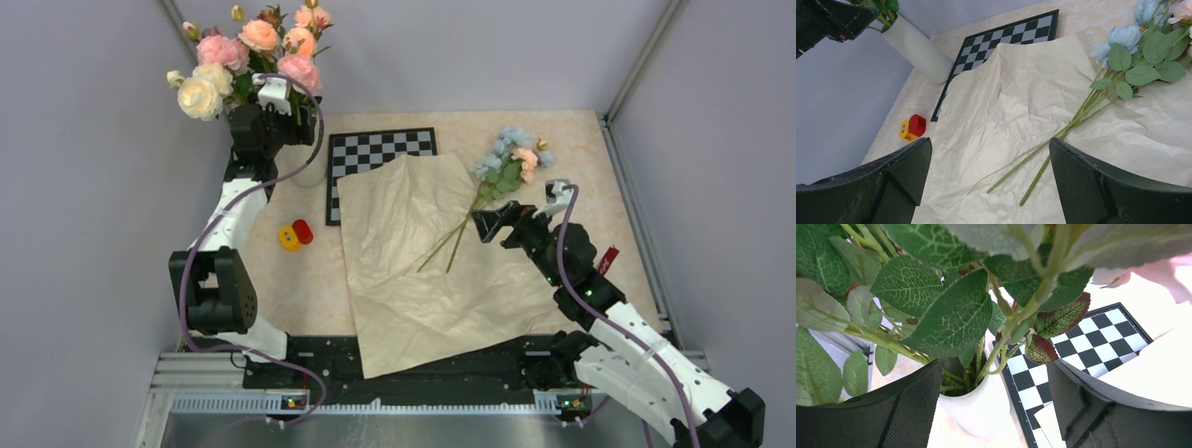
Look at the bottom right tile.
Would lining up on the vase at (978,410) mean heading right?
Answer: No.
